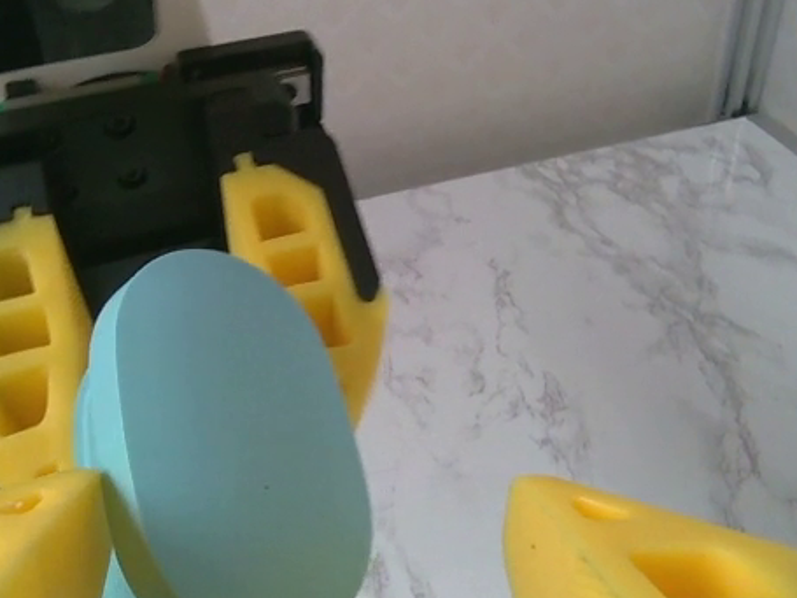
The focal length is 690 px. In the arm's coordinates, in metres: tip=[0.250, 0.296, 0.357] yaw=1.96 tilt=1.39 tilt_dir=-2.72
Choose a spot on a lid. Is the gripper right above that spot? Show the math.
Lid: at (225, 463)
Going straight down, the gripper lands at: (307, 503)
Error right in the picture: about -0.009 m
Error up in the picture: about -0.001 m
Picture right, in the arm's axes = (cos(yaw), sin(yaw)) = (cos(1.96), sin(1.96)) = (-0.379, 0.925)
Picture up, in the arm's axes = (-sin(yaw), cos(yaw)) = (-0.925, -0.379)
Move = error right * picture right + error up * picture up = -0.009 * (-0.379, 0.925) + (-0.001) * (-0.925, -0.379) = (0.004, -0.008) m
Goal = tip + move = (0.250, 0.296) + (0.004, -0.008) = (0.254, 0.288) m
Distance to move = sqrt(0.004^2 + (-0.008)^2) = 0.009 m
Lined up (within 0.02 m)? 0.009 < 0.02, so yes
